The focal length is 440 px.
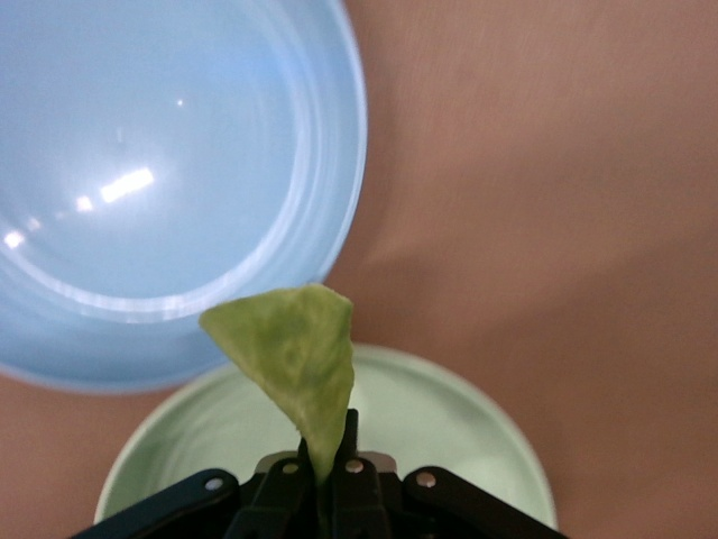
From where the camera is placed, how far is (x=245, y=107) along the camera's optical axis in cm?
17.4

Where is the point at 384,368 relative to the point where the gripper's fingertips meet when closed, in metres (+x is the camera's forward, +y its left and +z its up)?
(0.024, -0.021, 0.018)

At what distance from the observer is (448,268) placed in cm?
19.5

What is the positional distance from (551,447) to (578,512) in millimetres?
38

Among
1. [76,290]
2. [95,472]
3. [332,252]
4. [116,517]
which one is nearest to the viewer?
[116,517]

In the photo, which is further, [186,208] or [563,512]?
[563,512]

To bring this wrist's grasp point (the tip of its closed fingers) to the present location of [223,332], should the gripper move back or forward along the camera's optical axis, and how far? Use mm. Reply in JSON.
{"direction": "back", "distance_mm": 24}

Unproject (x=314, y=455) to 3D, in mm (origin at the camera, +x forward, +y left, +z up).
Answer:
(126, 14, -54)

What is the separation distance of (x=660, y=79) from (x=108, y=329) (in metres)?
0.26

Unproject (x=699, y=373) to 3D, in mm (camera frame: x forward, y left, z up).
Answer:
(204, -161, -48)

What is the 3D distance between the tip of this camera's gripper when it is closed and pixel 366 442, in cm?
4.5

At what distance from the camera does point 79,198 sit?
0.18 meters

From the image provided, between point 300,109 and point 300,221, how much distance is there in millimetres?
44

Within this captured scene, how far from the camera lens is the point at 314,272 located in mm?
168

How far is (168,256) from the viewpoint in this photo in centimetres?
18.6

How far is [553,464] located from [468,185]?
0.14m

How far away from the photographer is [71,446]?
20.5 centimetres

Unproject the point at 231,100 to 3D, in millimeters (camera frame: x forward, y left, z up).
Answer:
(174, 52, 69)

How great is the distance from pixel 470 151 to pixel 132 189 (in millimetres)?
144

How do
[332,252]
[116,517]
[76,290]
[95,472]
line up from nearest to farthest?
[116,517], [332,252], [76,290], [95,472]

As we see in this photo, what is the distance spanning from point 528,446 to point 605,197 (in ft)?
0.40

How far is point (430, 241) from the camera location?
0.19 meters

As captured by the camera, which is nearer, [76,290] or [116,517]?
[116,517]

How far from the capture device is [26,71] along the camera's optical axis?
0.17m

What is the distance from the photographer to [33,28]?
6.62 inches

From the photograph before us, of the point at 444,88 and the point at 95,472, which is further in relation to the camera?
the point at 95,472

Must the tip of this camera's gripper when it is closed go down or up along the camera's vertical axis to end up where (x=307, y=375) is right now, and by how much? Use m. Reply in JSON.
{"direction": "up", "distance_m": 0.027}
